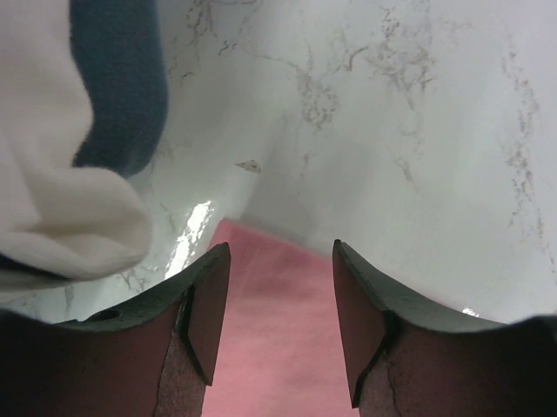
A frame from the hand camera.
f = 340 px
Figure out the distance from the fingertips to the cloth at pixel (281, 368). I estimate 68mm.
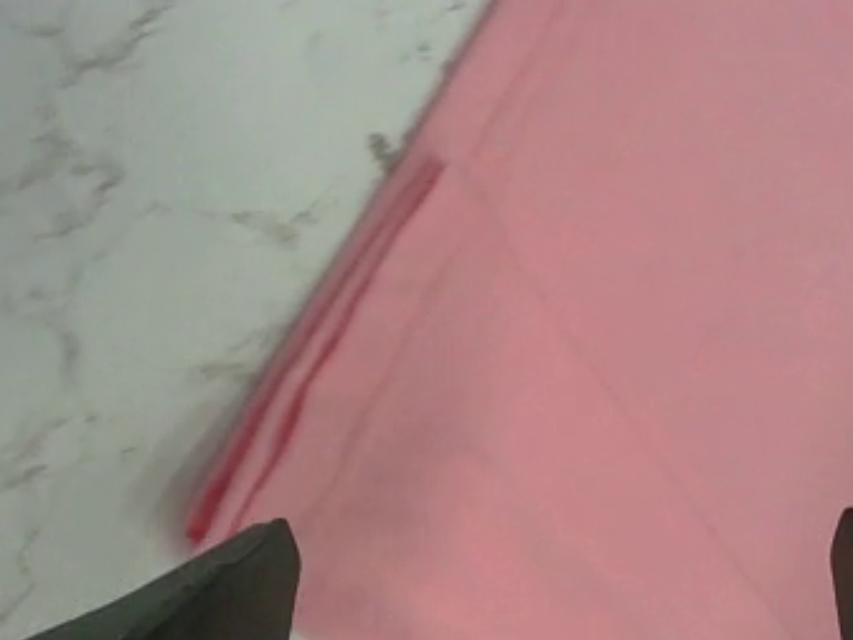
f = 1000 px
Figure out the distance from the fingertips to the cloth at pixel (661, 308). I estimate 195mm.
